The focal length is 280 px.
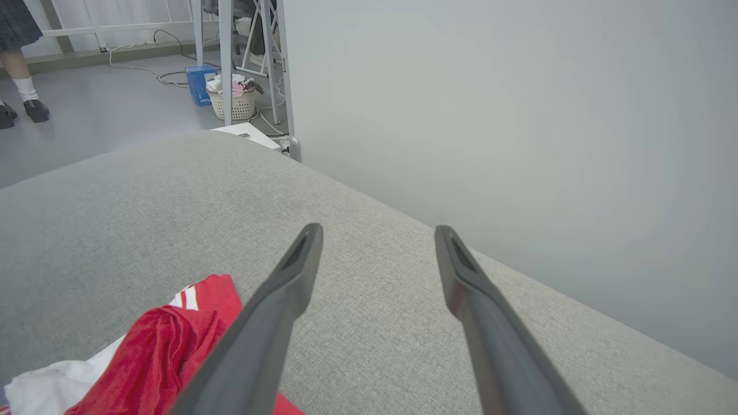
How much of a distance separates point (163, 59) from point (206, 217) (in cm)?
324.3

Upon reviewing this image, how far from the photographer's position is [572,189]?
0.422 m

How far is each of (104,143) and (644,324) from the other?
77.73 inches

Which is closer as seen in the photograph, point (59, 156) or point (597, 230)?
point (597, 230)

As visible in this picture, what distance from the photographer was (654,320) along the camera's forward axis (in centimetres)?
41.6

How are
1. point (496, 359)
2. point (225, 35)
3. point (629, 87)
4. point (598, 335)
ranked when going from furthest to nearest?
point (225, 35) > point (629, 87) > point (598, 335) > point (496, 359)

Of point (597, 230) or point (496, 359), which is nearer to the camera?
point (496, 359)

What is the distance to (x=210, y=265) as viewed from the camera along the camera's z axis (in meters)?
0.300

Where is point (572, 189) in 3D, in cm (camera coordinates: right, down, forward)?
(31.1, -2.5, 42.2)

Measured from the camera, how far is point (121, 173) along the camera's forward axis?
0.435m

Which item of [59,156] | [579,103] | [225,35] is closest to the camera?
[579,103]

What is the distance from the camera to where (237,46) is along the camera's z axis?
2731 millimetres

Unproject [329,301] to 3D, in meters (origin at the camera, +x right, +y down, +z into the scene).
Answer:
(-0.037, 0.094, 0.278)

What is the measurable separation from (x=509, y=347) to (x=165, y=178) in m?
0.502

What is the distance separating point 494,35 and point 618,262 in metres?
0.390

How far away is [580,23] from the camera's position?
33.6 cm

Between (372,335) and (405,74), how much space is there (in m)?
0.452

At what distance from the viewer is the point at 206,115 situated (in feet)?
5.317

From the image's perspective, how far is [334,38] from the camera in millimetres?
593

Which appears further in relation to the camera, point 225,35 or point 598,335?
point 225,35

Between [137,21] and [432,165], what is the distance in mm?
3334

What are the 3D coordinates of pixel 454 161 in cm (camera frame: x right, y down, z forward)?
(16.4, -8.4, 53.3)

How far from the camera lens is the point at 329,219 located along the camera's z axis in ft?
1.248
